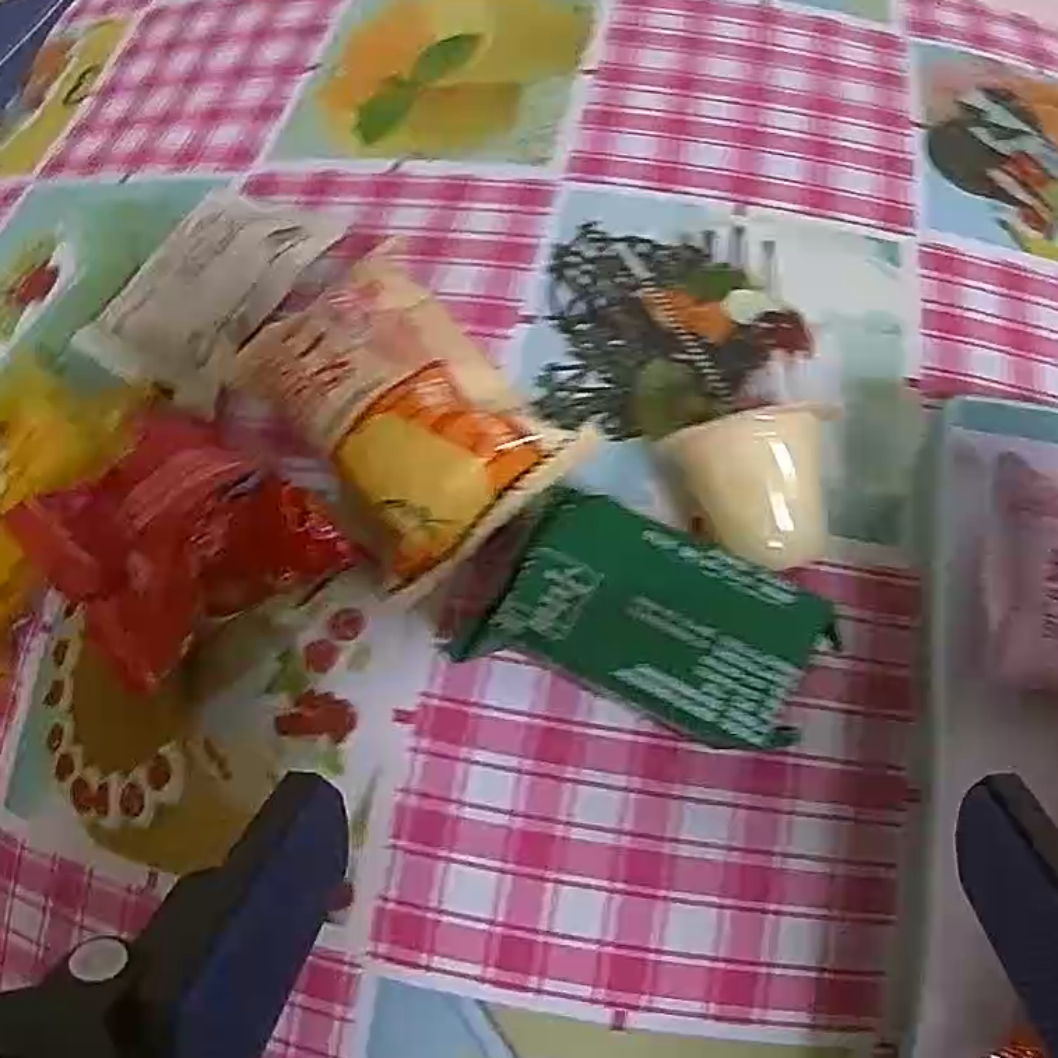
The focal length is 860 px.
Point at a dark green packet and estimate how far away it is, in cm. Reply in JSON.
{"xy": [692, 636], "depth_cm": 18.7}
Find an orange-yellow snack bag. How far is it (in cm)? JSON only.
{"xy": [436, 453], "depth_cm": 19.2}
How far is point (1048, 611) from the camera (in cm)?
18.4
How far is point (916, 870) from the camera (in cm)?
17.3
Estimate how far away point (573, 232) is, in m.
0.262
